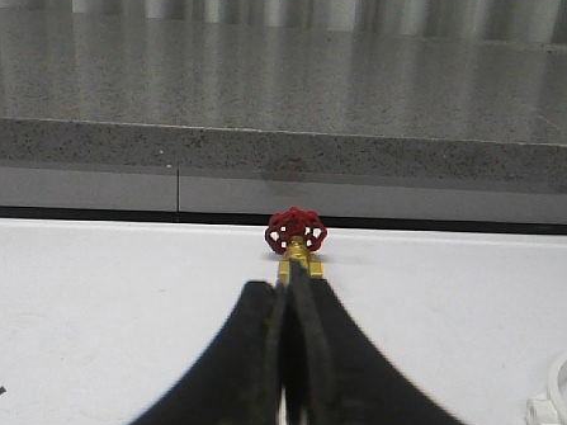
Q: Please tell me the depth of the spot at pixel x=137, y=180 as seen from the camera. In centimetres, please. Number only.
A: 57.7
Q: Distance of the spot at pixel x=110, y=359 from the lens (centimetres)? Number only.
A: 41.3
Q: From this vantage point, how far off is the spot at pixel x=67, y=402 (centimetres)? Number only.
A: 37.7
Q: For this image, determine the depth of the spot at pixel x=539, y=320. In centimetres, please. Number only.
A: 48.5
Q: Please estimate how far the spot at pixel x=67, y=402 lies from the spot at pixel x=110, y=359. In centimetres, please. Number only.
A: 4.2
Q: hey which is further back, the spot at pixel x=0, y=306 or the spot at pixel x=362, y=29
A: spot at pixel x=362, y=29
